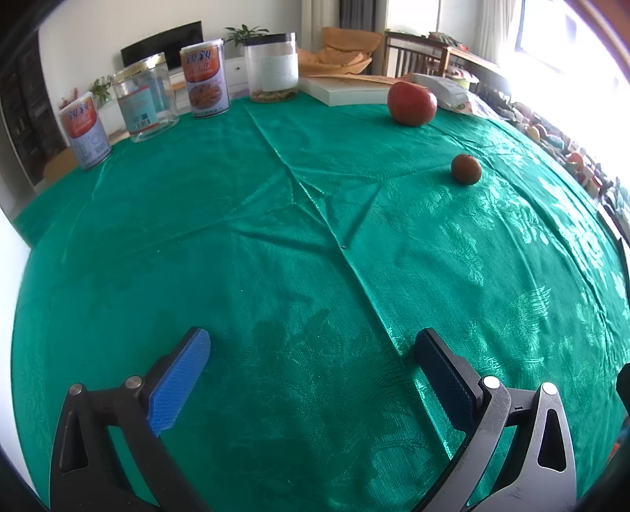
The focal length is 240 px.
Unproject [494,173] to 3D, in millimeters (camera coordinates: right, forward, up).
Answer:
(217, 215, 105)

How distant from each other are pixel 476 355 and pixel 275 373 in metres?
0.106

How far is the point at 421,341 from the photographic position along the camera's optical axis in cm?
10.0

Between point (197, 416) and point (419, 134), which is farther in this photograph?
point (419, 134)

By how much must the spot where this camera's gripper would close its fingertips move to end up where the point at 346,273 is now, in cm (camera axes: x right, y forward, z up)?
(1.9, 0.4, 2.8)

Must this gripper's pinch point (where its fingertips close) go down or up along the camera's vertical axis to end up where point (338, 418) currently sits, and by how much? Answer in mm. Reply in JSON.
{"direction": "down", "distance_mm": 33}

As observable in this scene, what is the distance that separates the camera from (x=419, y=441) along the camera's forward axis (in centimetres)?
8.0

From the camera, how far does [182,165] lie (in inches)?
8.18

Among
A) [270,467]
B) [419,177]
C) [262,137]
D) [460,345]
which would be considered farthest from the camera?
[262,137]

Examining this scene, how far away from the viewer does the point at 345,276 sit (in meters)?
0.133

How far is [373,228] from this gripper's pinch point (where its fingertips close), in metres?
0.073

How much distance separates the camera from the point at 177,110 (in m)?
0.296

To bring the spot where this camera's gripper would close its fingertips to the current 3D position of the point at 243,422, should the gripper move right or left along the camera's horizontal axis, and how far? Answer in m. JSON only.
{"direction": "left", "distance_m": 0.030}

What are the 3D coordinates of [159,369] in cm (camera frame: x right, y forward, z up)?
(-5.7, 7.1, -4.1)

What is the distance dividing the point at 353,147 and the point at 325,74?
1.599m

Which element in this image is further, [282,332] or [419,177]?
[419,177]

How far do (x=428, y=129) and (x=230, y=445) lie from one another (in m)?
0.374

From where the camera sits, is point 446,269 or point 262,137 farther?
point 262,137

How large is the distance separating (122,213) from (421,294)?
0.806 ft

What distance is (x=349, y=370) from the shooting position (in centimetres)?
10.3

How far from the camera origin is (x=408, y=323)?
0.116 m

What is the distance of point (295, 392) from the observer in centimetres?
9.7

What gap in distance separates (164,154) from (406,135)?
0.289 metres

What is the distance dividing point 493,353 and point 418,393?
0.177ft

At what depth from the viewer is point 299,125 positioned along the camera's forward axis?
0.254 m

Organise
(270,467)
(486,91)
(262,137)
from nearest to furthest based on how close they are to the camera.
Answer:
(270,467), (262,137), (486,91)

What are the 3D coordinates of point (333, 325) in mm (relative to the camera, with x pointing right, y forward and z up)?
(10, 116, -32)
